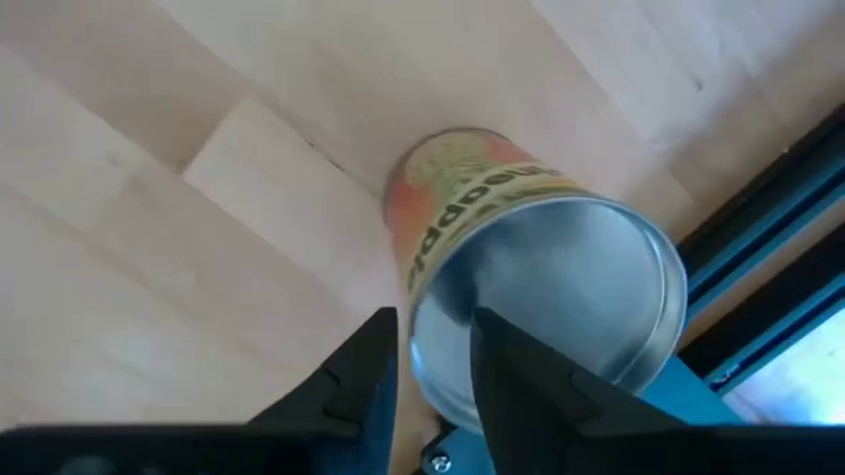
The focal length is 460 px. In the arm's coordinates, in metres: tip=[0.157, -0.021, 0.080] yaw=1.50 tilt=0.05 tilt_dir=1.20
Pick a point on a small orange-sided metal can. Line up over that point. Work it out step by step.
Small orange-sided metal can: pixel (537, 296)
Going straight down, the gripper lands at: (435, 317)
Offset right in the picture ~ 0.028 m
Offset up in the picture ~ 0.002 m
Picture right, in the arm's axes = (cos(yaw), sin(yaw)) = (cos(1.50), sin(1.50)) = (0.071, 0.997)
Picture up, in the arm's axes = (-sin(yaw), cos(yaw)) = (-0.997, 0.071)
Move = offset right * picture right + offset up * picture up = 0.028 * (0.071, 0.997) + 0.002 * (-0.997, 0.071) = (0.000, 0.028) m
Goal = tip + move = (0.157, -0.021) + (0.000, 0.028) = (0.157, 0.007) m
Distance to move = sqrt(0.000**2 + 0.028**2) = 0.028 m
Lined up before moving (within 0.02 m)? 0.028 >= 0.02, so no
